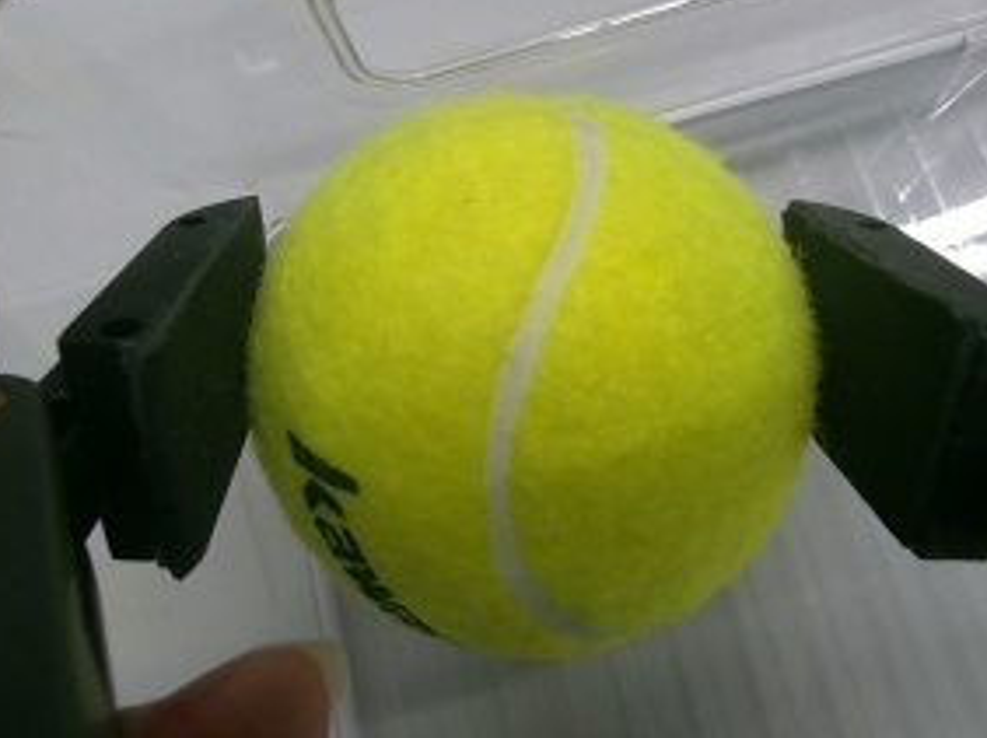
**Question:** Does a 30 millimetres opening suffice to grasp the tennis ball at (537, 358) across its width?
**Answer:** no

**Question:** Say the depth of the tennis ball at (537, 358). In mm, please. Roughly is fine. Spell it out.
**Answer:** seventy-one millimetres

